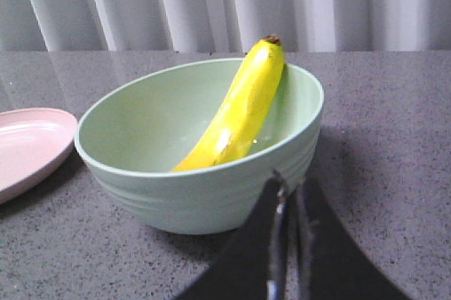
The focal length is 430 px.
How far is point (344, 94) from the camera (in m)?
0.558
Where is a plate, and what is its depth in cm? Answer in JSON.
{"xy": [36, 134], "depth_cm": 52.5}
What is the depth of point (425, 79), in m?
0.576
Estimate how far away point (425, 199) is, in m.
0.366
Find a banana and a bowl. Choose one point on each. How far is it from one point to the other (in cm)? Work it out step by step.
Banana: pixel (225, 142), depth ≈ 38.2 cm
Bowl: pixel (133, 136), depth ≈ 40.0 cm
Difference across the image ≈ 8.7 cm
Depth difference = 40.0 - 38.2 = 1.8 cm
Total distance = √(difference across the image² + depth difference²) = √(8.7² + 1.8²) = 8.9 cm
